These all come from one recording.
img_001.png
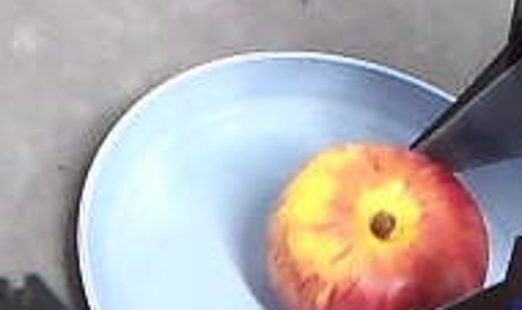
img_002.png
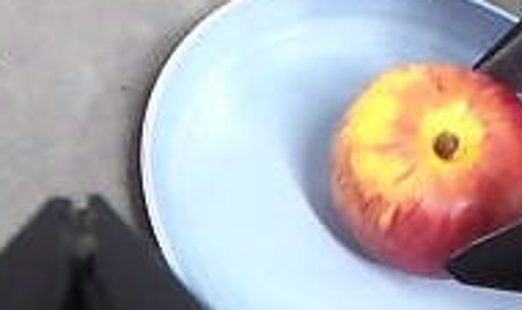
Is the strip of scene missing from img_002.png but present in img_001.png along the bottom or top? Top
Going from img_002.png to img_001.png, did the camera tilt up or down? Up
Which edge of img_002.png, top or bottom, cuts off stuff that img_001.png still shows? Top
